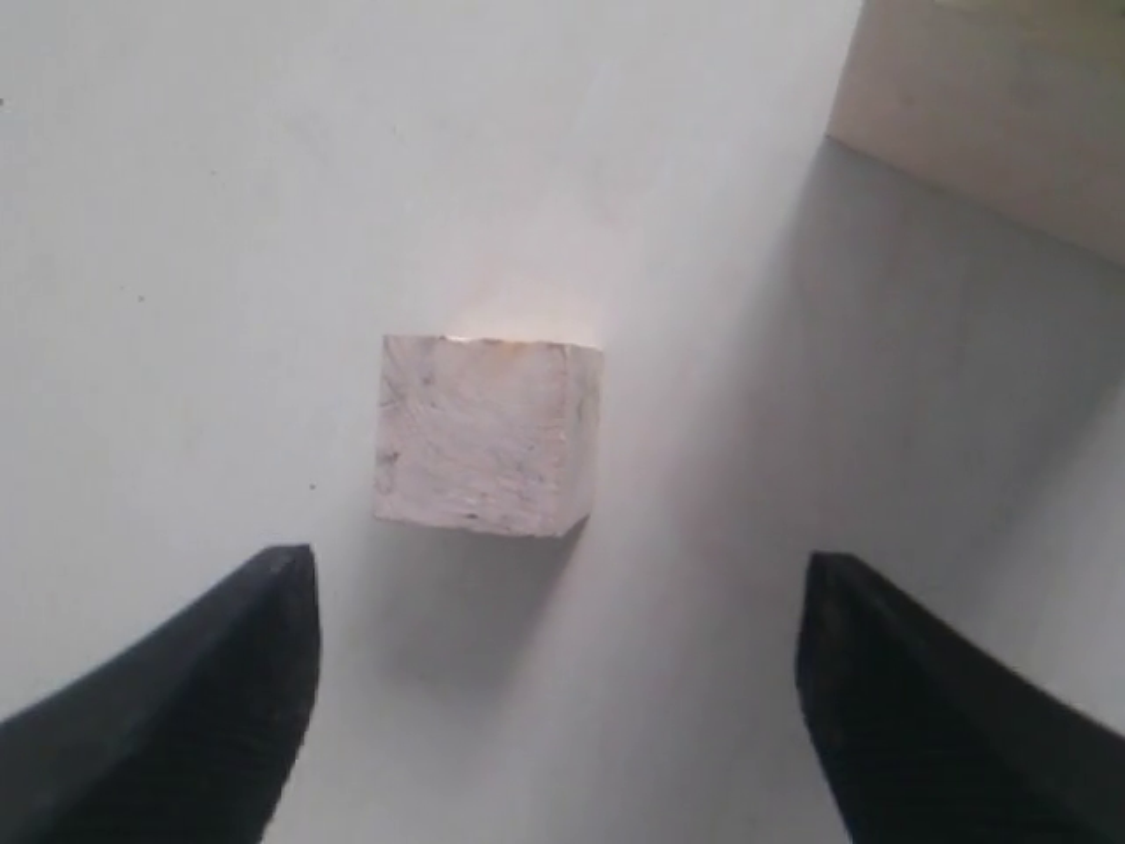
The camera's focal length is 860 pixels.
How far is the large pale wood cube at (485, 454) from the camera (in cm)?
17.0
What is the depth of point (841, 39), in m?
0.19
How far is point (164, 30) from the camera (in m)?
0.23
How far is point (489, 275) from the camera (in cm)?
21.2
